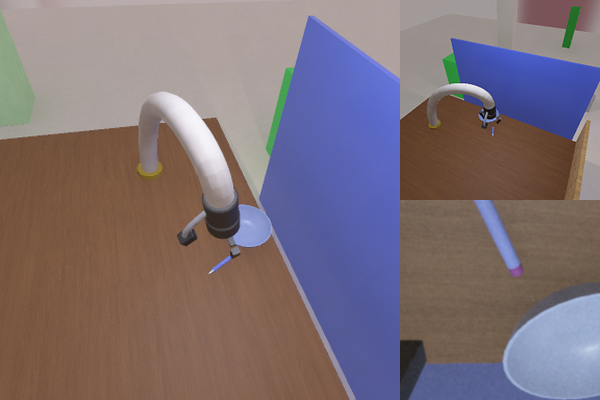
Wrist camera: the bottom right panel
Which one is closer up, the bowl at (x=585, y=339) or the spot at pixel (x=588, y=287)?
spot at pixel (x=588, y=287)
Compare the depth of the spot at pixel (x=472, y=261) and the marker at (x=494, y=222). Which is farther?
spot at pixel (x=472, y=261)
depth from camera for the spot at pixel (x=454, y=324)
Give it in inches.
10.4
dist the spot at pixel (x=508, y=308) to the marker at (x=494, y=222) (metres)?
0.100
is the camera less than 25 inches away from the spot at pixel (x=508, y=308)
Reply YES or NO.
YES
